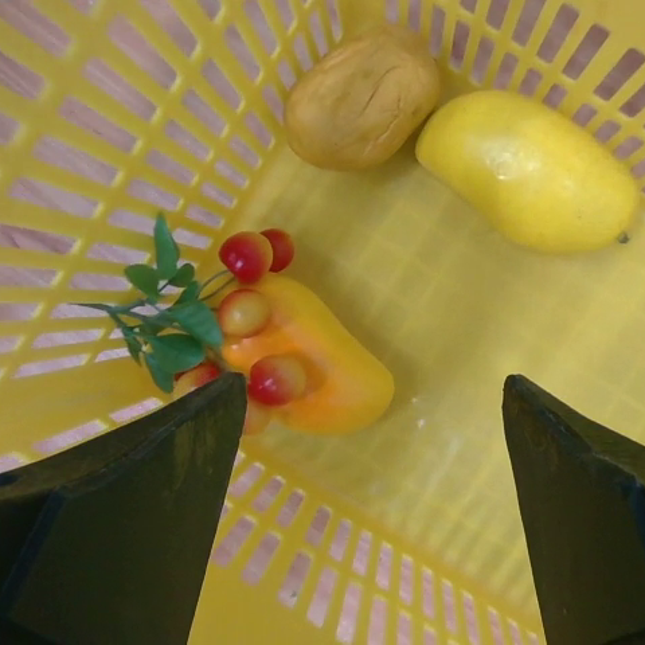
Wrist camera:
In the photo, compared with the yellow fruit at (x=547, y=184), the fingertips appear lower.
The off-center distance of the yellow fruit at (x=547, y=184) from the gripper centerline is 86 mm right.
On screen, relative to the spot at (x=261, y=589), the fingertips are higher.
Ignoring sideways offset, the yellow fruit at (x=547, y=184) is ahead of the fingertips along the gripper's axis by 149 mm.
